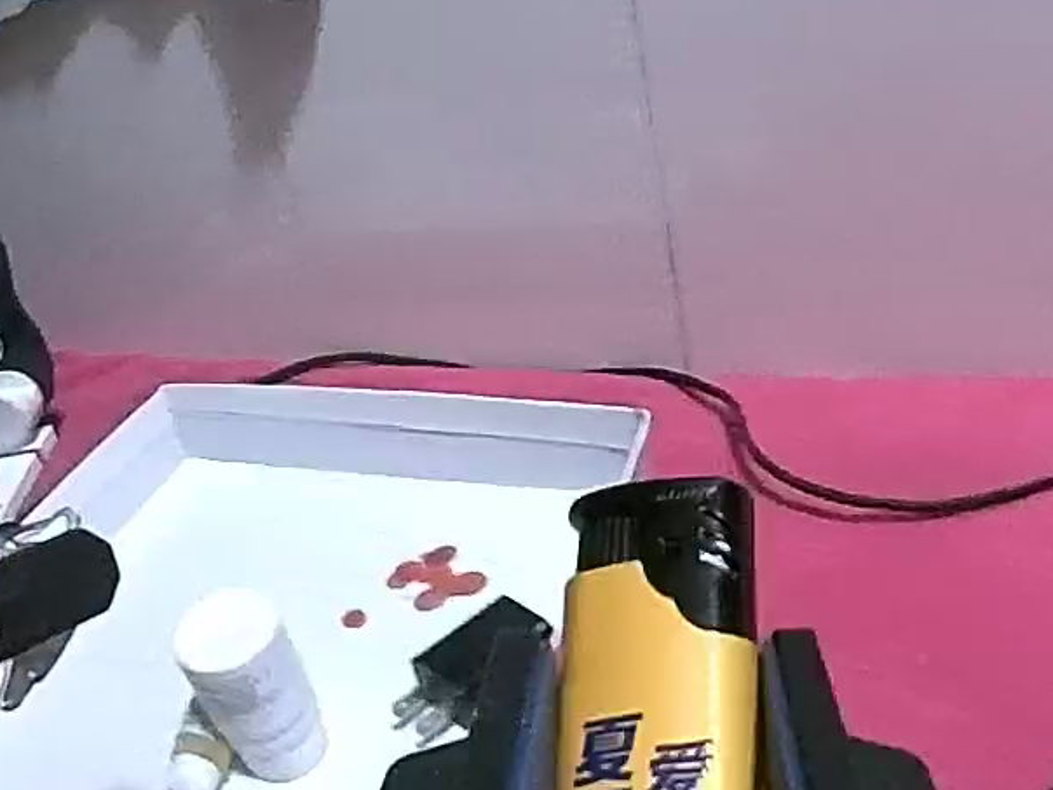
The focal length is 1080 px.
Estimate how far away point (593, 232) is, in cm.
49.1
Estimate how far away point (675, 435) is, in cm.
47.1
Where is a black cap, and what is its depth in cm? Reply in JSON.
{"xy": [691, 536], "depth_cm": 12.6}
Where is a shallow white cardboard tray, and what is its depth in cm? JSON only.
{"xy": [405, 403], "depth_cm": 45.4}
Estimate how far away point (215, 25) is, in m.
0.48
